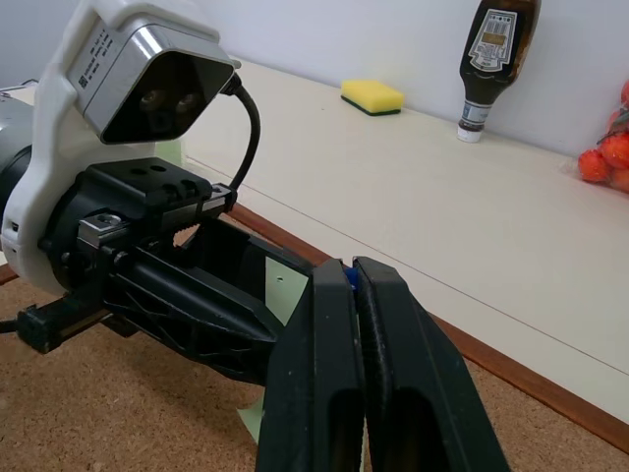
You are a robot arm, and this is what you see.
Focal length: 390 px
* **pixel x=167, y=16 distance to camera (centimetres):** 11.2
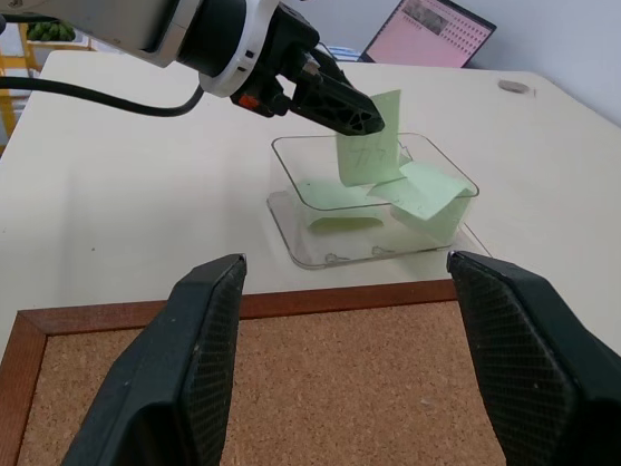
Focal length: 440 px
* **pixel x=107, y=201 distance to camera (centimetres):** 34.7
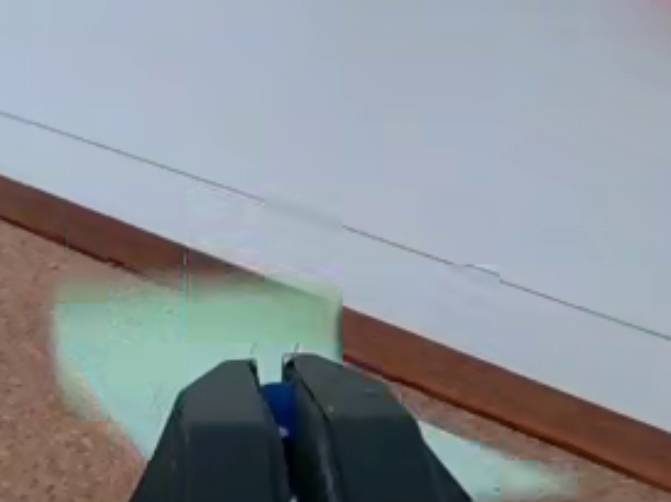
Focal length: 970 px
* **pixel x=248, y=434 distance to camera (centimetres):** 7.6
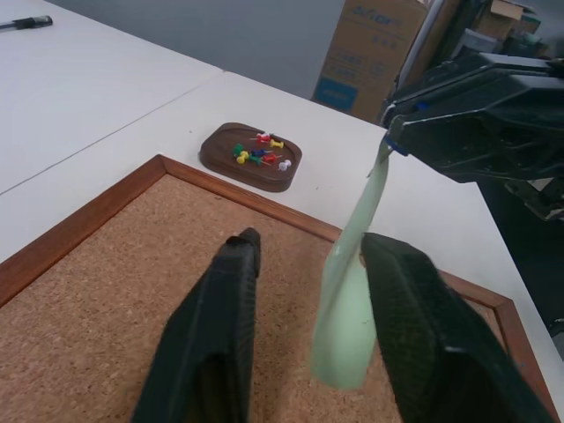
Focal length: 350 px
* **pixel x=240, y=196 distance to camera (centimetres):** 26.2
